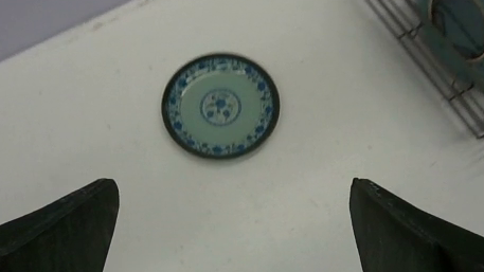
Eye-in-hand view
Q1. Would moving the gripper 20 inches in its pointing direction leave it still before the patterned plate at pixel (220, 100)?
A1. No

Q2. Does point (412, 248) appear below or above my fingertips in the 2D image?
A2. Below

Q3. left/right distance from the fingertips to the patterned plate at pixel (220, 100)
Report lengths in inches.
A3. 1.2 inches left

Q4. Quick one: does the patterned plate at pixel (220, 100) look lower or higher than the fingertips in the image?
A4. Higher

